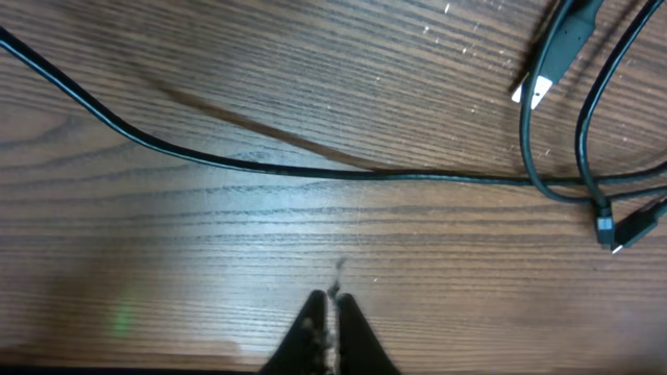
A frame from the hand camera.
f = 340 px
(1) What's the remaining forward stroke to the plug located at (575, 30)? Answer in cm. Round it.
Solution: 8
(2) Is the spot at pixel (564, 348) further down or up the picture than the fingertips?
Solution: Down
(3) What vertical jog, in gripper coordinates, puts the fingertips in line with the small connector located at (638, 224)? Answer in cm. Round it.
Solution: down 4
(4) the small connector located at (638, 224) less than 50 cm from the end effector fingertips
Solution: Yes
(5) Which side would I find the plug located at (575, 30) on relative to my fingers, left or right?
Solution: right
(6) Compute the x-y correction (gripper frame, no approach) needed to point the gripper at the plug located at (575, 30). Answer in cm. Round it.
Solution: right 10; up 7
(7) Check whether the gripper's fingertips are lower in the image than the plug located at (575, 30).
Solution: Yes
